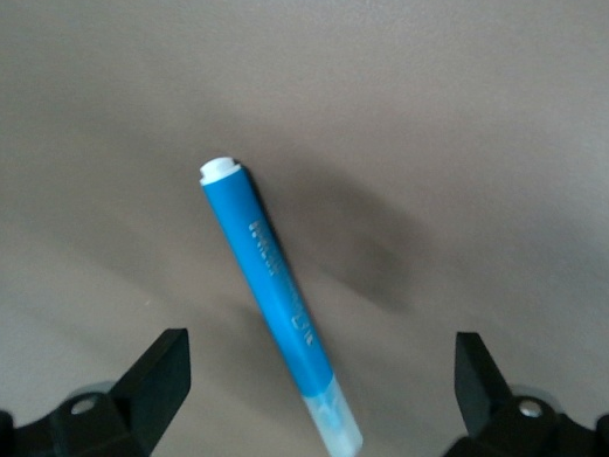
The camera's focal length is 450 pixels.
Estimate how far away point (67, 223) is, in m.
0.170
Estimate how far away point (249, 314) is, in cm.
17.5
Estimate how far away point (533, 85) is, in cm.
14.4
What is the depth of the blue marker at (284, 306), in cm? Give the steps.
Physical size: about 1.4 cm
Opposite edges: (264, 316), (301, 299)
Size in pixels = sqrt((301 - 264)^2 + (316 - 299)^2) = 41 px
Depth = focal length * physical size / size in pixels = 450 * 1.4 / 41 = 15.4 cm
